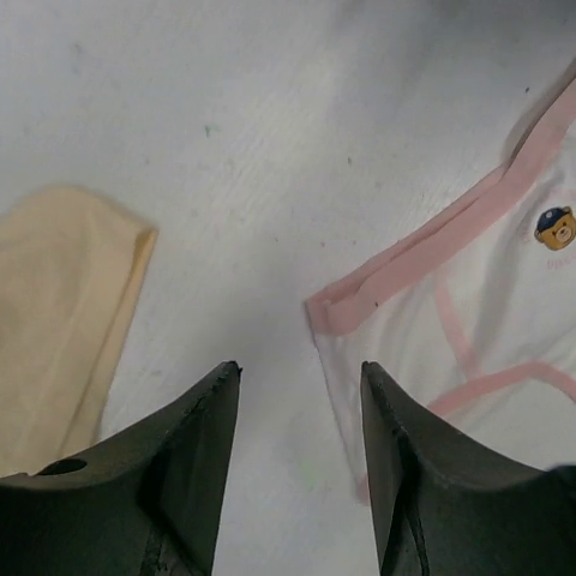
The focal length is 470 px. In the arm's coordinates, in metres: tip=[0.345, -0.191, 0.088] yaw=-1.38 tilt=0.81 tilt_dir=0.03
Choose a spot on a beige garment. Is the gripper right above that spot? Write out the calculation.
Beige garment: pixel (35, 303)
Where the gripper would land: (278, 332)
Offset right in the image ≈ -0.108 m
Offset up in the image ≈ 0.017 m
Image right, in the arm's axes = (cos(yaw), sin(yaw)) = (cos(-1.38), sin(-1.38)) = (0.190, -0.982)
Image up, in the arm's axes = (-sin(yaw), cos(yaw)) = (0.982, 0.190)
Move = offset right × image right + offset up × image up = -0.108 × (0.190, -0.982) + 0.017 × (0.982, 0.190) = (-0.004, 0.109) m
New position = tip + move = (0.345, -0.191) + (-0.004, 0.109) = (0.341, -0.082) m
Length of the move = √((-0.004)² + 0.109²) = 0.109 m
Lined up (within 0.02 m)? 0.109 ≥ 0.02, so no
